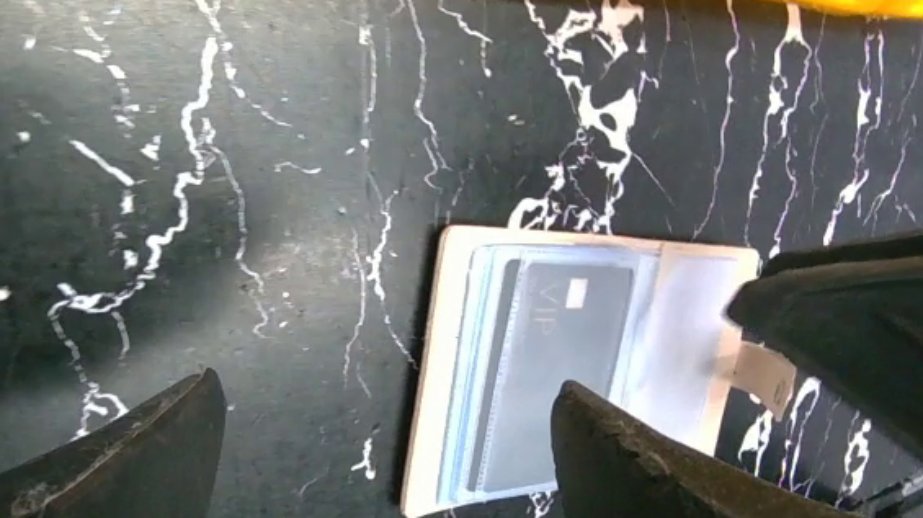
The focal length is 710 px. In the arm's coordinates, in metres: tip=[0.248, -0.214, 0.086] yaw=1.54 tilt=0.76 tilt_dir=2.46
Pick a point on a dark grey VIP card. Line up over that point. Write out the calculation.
Dark grey VIP card: at (561, 325)
Where the gripper would land: (265, 307)
Error right in the picture: about 0.107 m
Error up in the picture: about -0.020 m
Picture right, in the arm's axes = (cos(yaw), sin(yaw)) = (cos(1.54), sin(1.54)) = (0.031, 1.000)
Picture up, in the arm's axes = (-sin(yaw), cos(yaw)) = (-1.000, 0.031)
Move = error right * picture right + error up * picture up = 0.107 * (0.031, 1.000) + (-0.020) * (-1.000, 0.031) = (0.023, 0.106) m
Goal = tip + move = (0.248, -0.214) + (0.023, 0.106) = (0.271, -0.108) m
Distance to move = sqrt(0.023^2 + 0.106^2) = 0.108 m
Lined up already (within 0.02 m)? 0.108 >= 0.02, so no
